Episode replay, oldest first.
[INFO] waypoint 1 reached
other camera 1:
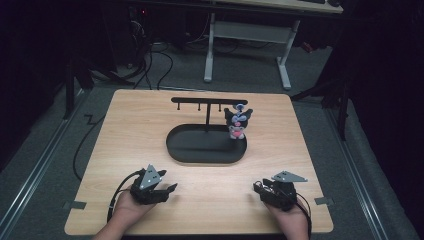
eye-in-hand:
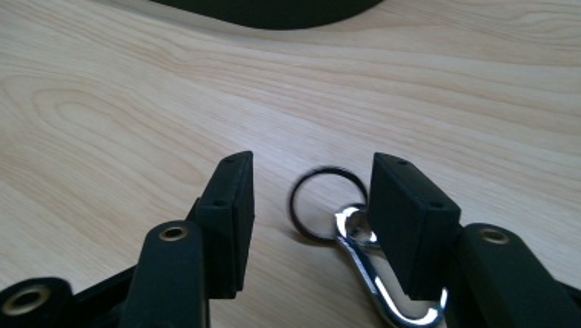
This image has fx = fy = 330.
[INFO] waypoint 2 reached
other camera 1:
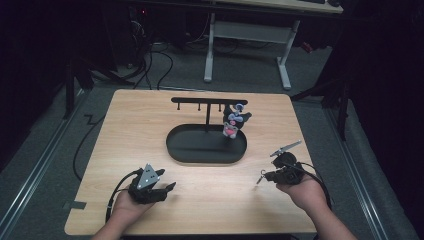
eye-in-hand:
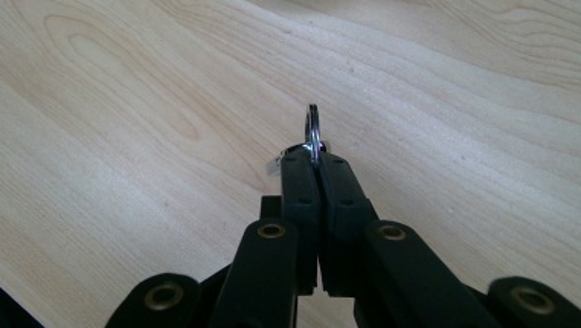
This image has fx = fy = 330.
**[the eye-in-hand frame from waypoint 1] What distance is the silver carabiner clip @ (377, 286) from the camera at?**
Roughly 11.5 centimeters.

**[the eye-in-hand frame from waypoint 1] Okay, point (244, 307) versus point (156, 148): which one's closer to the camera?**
Point (244, 307).

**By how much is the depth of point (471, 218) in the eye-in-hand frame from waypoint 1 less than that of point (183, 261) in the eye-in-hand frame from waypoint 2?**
5.1 centimeters.

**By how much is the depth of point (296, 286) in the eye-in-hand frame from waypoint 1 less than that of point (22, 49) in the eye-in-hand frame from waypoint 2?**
8.0 centimeters.

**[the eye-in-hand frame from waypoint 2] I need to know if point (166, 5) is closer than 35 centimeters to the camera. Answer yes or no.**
Yes.

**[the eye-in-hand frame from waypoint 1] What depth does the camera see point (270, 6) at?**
Roughly 17.7 centimeters.

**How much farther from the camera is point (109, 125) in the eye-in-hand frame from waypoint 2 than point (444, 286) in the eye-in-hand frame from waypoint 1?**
11.2 centimeters.

